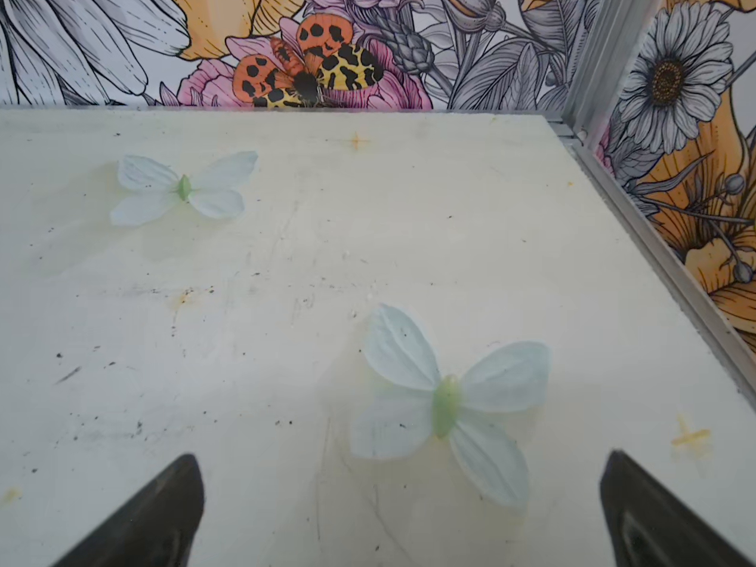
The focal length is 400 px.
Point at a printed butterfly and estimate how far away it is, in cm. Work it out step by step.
Location: (335, 65)
Edges: (247, 103), (353, 44)
Size in pixels = sqrt((353 - 247)^2 + (103 - 44)^2) = 121 px
Physical size ≈ 12.7 cm
Depth = focal length * physical size / size in pixels = 400 * 12.7 / 121 = 42.0 cm
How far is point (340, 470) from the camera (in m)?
0.18
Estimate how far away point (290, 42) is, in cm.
39.2
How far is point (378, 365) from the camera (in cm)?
21.6
